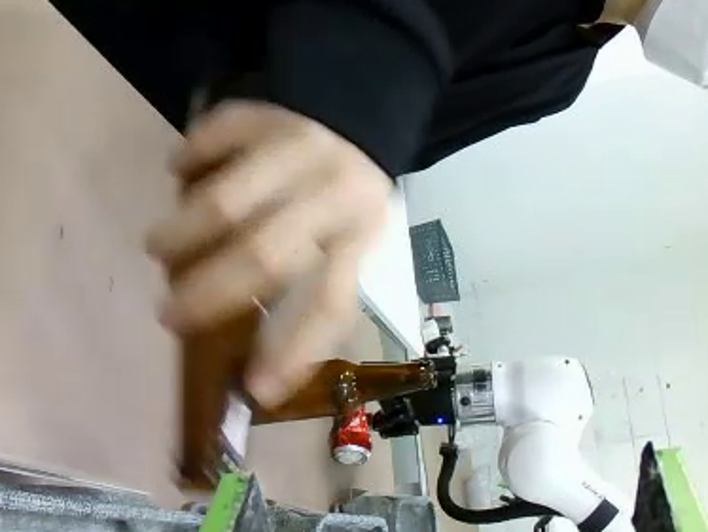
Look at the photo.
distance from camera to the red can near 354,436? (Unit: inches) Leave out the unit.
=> 35.4
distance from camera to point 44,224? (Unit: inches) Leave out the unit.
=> 16.6
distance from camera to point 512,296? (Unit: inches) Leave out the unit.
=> 153.3
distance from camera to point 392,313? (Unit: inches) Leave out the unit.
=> 57.8
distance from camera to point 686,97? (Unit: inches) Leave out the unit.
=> 100.9
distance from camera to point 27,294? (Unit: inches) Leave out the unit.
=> 15.6
